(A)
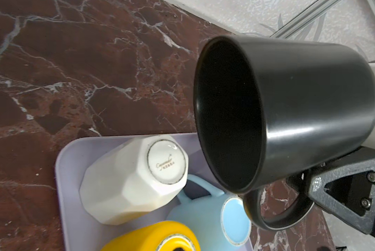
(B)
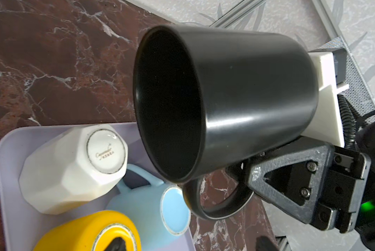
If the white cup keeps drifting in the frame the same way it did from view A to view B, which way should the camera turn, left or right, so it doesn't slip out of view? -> left
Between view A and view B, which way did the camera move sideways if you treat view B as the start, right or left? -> left
